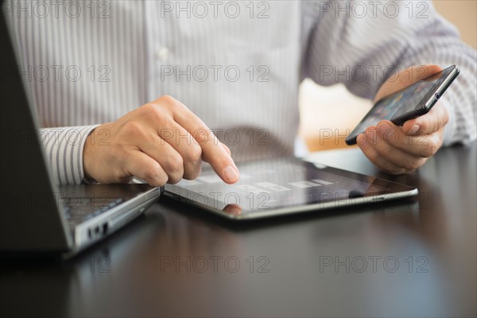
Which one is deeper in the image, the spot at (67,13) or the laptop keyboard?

The spot at (67,13)

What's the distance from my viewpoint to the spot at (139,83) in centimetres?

124.5 cm

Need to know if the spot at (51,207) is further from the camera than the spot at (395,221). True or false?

False

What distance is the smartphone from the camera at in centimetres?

98.8 cm

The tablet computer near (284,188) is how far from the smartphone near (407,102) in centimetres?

20.6 cm

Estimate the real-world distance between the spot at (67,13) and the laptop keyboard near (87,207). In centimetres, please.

51.1 cm

